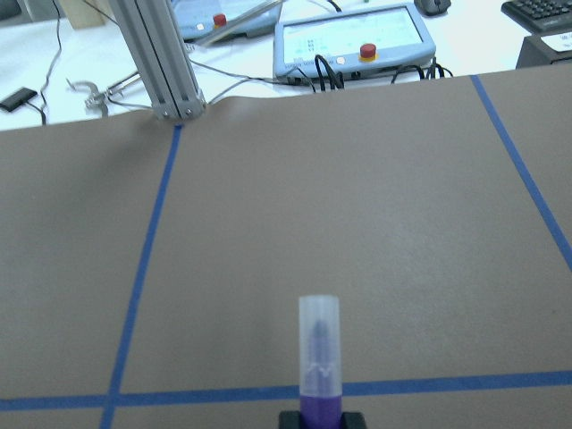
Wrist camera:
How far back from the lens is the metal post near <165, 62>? 518 millimetres, roughly.
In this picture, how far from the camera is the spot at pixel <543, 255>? Looks like 364 millimetres.
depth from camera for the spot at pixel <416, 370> Around 315 millimetres.
